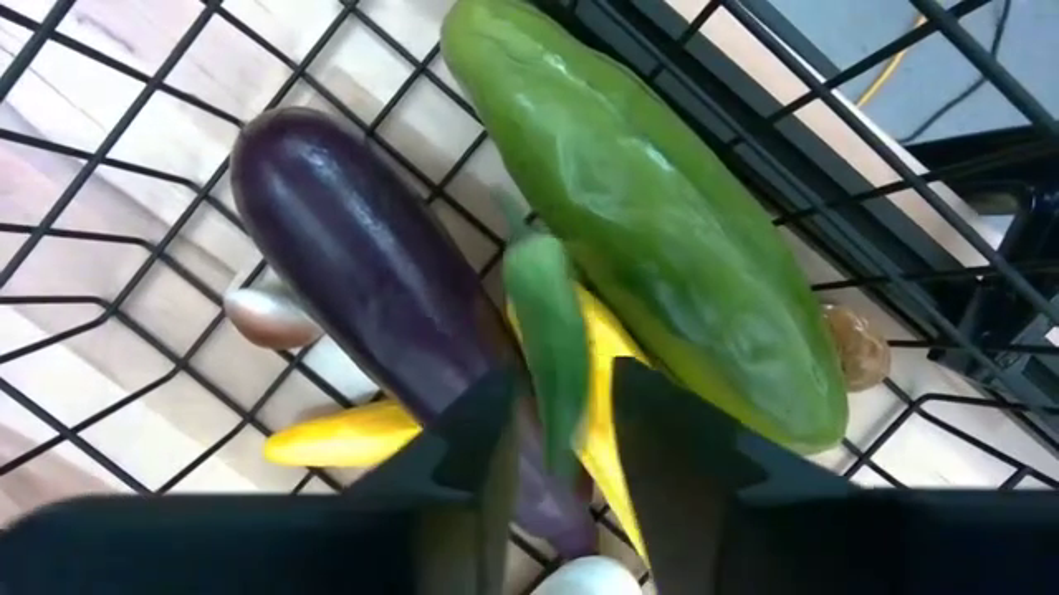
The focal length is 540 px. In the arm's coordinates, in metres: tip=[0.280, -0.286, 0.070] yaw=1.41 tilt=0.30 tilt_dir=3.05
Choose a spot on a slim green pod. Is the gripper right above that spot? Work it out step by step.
Slim green pod: pixel (546, 354)
Where the gripper would land: (571, 358)
Offset right in the image ≈ -0.006 m
Offset up in the image ≈ 0.001 m
Image right, in the arm's axes = (cos(yaw), sin(yaw)) = (cos(1.41), sin(1.41)) = (0.160, 0.987)
Image up, in the arm's axes = (-sin(yaw), cos(yaw)) = (-0.987, 0.160)
Move = offset right · image right + offset up · image up = -0.006 · (0.160, 0.987) + 0.001 · (-0.987, 0.160) = (-0.002, -0.006) m
Target = tip + move = (0.280, -0.286) + (-0.002, -0.006) = (0.278, -0.292) m
Distance to move = √((-0.002)² + (-0.006)²) = 0.006 m
Lined up (within 0.02 m)? 0.006 < 0.02, so yes
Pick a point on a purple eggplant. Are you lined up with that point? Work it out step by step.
Purple eggplant: pixel (366, 266)
Where the gripper would land: (571, 358)
Offset right in the image ≈ -0.053 m
Offset up in the image ≈ 0.024 m
Image right, in the arm's axes = (cos(yaw), sin(yaw)) = (cos(1.41), sin(1.41)) = (0.160, 0.987)
Image up, in the arm's axes = (-sin(yaw), cos(yaw)) = (-0.987, 0.160)
Move = offset right · image right + offset up · image up = -0.053 · (0.160, 0.987) + 0.024 · (-0.987, 0.160) = (-0.032, -0.048) m
Target = tip + move = (0.280, -0.286) + (-0.032, -0.048) = (0.248, -0.334) m
Distance to move = √((-0.032)² + (-0.048)²) = 0.058 m
Lined up (within 0.02 m)? 0.058 ≥ 0.02, so no
